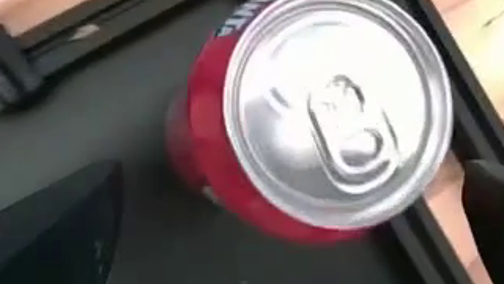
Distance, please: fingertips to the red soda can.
approx. 0.6 inches
